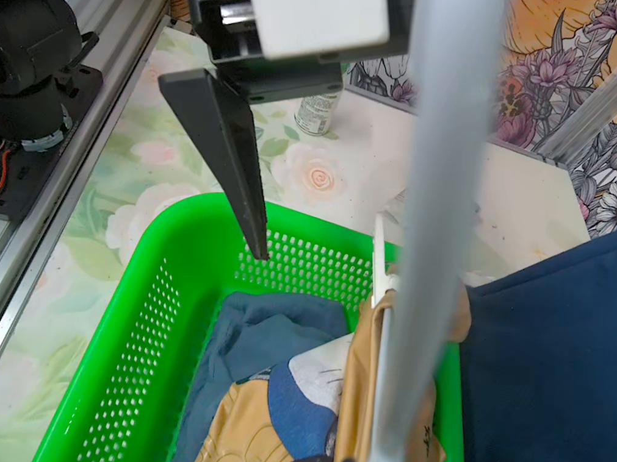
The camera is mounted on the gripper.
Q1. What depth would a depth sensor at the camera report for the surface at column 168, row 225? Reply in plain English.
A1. Looks like 330mm.

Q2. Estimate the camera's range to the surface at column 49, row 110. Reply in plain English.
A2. The camera is 417mm from the surface at column 49, row 110.

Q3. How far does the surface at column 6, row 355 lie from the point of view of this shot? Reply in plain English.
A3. Somewhere near 354mm.

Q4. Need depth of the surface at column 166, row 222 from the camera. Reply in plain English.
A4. Roughly 329mm from the viewpoint.

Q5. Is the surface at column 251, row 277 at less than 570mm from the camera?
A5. Yep.

